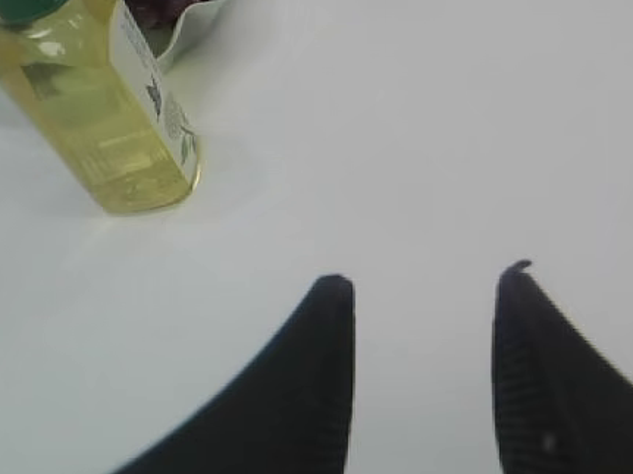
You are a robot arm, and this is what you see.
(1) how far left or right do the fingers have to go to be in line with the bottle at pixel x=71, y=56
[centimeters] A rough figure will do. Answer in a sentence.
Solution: Lining my fingers up with the bottle at pixel x=71, y=56 takes a sideways move of 16 centimeters left.
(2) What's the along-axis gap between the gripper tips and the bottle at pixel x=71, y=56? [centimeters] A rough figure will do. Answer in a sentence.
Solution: The fingertips would come level with the bottle at pixel x=71, y=56 after a forward move of 23 centimeters.
